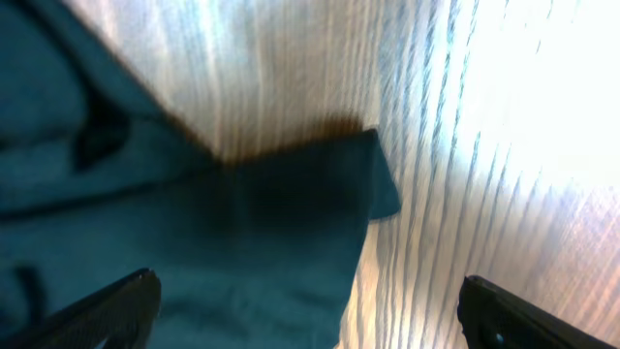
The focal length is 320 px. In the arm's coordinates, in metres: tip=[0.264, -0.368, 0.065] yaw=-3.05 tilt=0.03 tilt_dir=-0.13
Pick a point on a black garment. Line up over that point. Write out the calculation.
Black garment: at (123, 202)
Going straight down, the gripper lands at: (314, 185)
Offset right in the picture ≈ -0.099 m
Offset up in the picture ≈ -0.013 m
Picture right, in the arm's axes = (cos(yaw), sin(yaw)) = (cos(-3.05), sin(-3.05)) = (-0.996, -0.091)
Picture up, in the arm's axes = (-sin(yaw), cos(yaw)) = (0.091, -0.996)
Move = offset right * picture right + offset up * picture up = -0.099 * (-0.996, -0.091) + (-0.013) * (0.091, -0.996) = (0.097, 0.022) m
Goal = tip + move = (0.264, -0.368) + (0.097, 0.022) = (0.361, -0.346) m
Distance to move = sqrt(0.097^2 + 0.022^2) = 0.099 m
Already lined up (within 0.02 m)? 0.099 >= 0.02, so no
